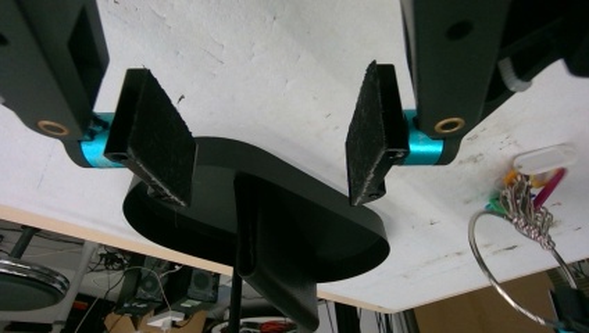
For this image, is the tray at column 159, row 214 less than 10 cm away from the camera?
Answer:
No.
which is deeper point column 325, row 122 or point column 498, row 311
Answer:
Point column 498, row 311.
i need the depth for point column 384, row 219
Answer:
About 34.9 cm.
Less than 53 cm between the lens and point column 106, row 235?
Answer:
Yes.
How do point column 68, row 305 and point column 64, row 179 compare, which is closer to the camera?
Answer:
Point column 64, row 179.
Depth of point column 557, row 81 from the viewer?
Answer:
About 21.2 cm.
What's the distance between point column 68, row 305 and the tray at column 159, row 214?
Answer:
About 149.3 cm.
